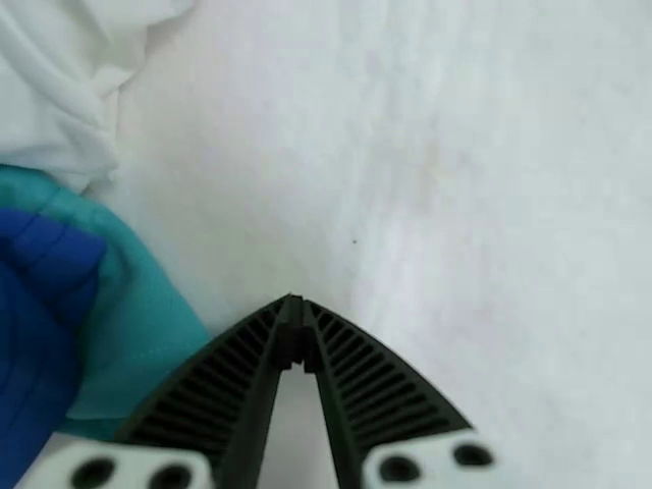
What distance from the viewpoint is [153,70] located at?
0.143 meters

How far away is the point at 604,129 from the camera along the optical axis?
11.8 cm

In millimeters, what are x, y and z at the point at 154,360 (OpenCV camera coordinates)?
(-49, 33, 131)

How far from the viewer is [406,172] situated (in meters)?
0.129

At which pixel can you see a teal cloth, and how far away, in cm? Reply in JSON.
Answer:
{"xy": [144, 307], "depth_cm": 13.6}

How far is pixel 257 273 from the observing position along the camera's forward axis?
139mm

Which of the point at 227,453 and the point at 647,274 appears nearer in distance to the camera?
the point at 227,453

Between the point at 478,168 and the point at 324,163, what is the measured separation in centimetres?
4.3

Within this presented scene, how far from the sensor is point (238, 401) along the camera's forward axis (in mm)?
90

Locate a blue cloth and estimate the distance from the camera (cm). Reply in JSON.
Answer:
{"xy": [41, 307], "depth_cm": 12.1}

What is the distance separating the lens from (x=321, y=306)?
125mm

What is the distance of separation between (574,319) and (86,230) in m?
0.140

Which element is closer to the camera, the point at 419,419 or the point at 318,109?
the point at 419,419

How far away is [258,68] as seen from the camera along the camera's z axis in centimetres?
13.6

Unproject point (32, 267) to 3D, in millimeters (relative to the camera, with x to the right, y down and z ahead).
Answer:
(-75, 6, 117)

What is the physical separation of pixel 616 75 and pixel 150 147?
13.2 cm

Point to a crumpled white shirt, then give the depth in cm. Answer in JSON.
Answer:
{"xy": [61, 83], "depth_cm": 10.8}

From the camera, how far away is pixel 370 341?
0.107 m

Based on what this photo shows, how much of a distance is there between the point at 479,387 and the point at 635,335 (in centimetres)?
4.2

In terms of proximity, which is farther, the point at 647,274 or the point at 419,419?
the point at 647,274
